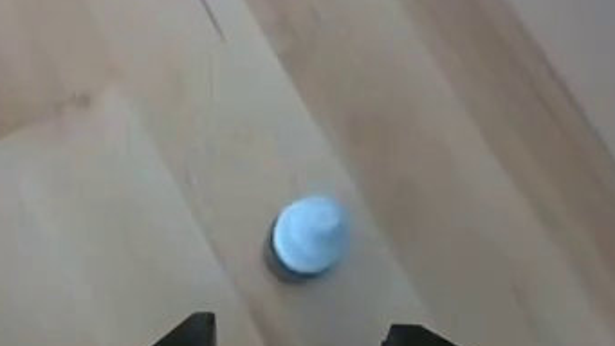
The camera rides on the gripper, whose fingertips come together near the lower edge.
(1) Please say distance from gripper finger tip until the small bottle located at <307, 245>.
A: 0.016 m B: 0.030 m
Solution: B
